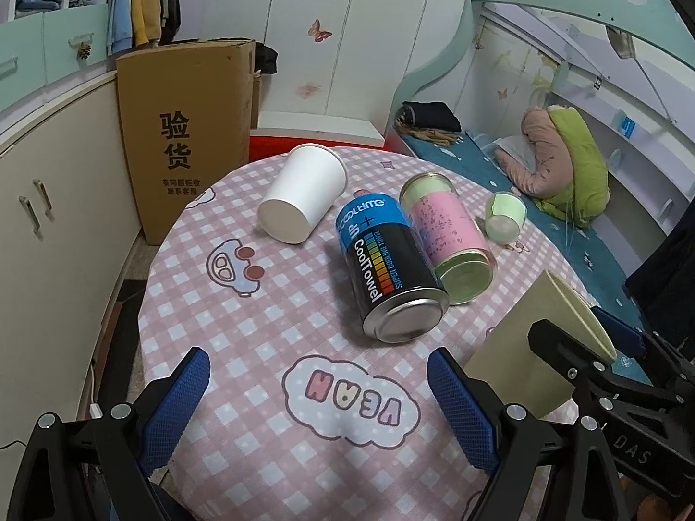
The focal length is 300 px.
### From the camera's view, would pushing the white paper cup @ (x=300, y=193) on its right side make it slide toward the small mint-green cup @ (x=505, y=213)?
no

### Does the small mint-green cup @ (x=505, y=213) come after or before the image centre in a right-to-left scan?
before

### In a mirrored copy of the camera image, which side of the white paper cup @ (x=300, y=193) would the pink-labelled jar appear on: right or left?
left

